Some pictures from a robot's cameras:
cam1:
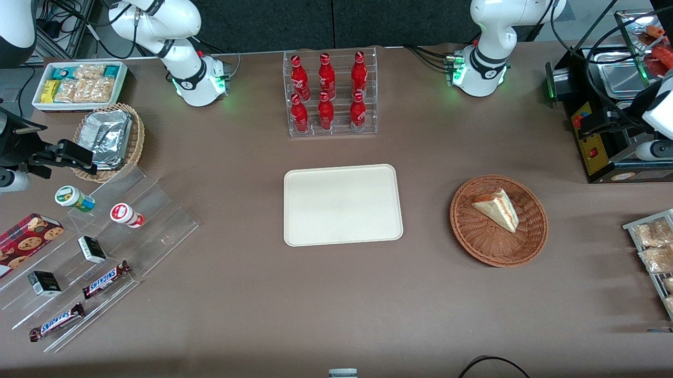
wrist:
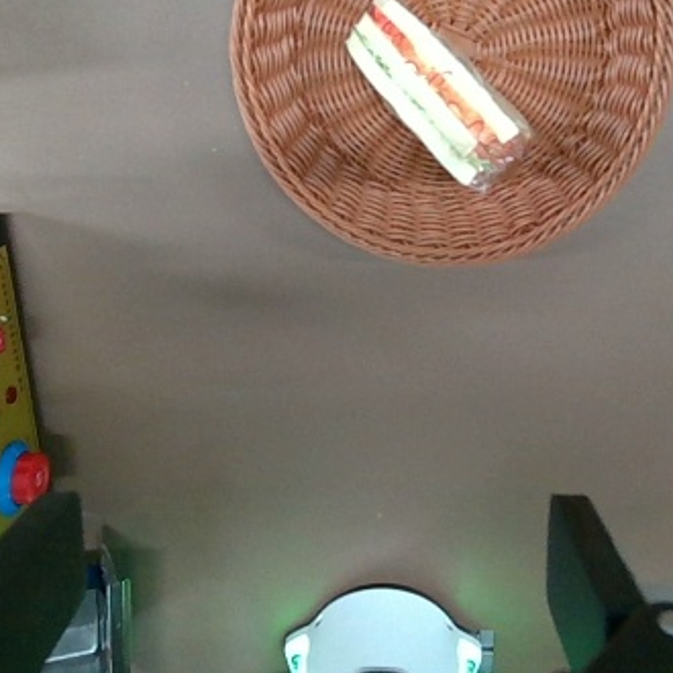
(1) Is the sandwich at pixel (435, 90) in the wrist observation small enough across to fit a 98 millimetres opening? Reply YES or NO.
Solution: YES.
